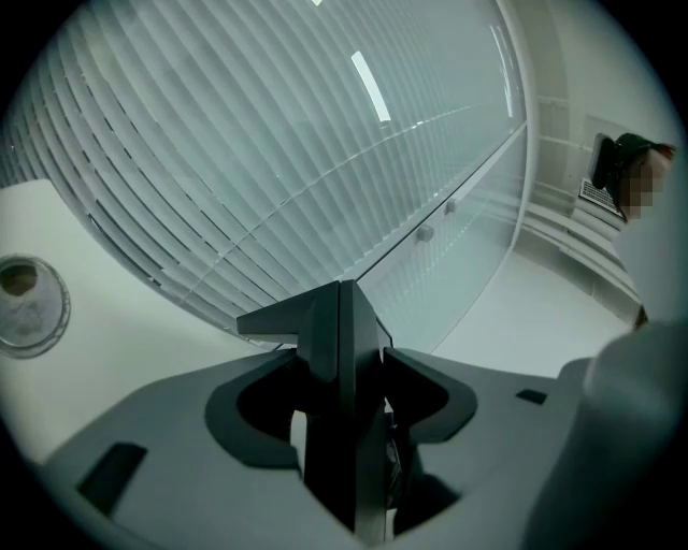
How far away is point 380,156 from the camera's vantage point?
0.205 m

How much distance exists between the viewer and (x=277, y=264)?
21.4 centimetres

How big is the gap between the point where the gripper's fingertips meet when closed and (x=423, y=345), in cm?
83.8

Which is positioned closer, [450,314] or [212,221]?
[212,221]

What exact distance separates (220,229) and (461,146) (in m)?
0.494

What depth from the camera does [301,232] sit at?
0.209 metres

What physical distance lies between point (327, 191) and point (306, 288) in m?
0.148

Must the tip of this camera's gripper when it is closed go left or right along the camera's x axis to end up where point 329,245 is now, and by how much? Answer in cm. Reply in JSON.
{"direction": "left", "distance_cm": 3.0}

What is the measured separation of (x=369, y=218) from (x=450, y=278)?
47.2 cm

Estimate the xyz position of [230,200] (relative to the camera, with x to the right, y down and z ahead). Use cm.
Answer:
(-12.6, -8.1, 14.9)

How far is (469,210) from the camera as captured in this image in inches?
15.50

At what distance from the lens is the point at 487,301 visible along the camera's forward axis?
41.97 inches

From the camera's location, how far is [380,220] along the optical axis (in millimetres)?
262

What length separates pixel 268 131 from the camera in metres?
0.131

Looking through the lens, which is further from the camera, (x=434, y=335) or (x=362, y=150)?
(x=434, y=335)

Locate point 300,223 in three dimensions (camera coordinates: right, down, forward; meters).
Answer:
(-0.057, -0.065, 0.203)

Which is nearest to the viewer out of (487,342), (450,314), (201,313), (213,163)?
(213,163)

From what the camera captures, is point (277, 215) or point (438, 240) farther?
point (438, 240)

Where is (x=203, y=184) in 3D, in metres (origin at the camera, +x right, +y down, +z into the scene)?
(-0.148, -0.094, 0.125)

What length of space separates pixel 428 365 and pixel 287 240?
7.91 inches

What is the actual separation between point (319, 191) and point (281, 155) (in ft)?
0.211

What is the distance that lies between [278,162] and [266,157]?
0.016 m

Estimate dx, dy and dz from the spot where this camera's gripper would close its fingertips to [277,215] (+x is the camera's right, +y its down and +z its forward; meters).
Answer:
(-0.089, -0.125, 0.074)

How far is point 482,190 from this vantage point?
0.393m

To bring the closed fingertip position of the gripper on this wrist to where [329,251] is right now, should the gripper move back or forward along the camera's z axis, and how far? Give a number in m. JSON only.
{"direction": "forward", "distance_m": 0.135}

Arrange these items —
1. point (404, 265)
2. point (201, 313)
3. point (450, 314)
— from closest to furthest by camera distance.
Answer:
point (201, 313), point (404, 265), point (450, 314)

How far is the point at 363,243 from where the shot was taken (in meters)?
0.269
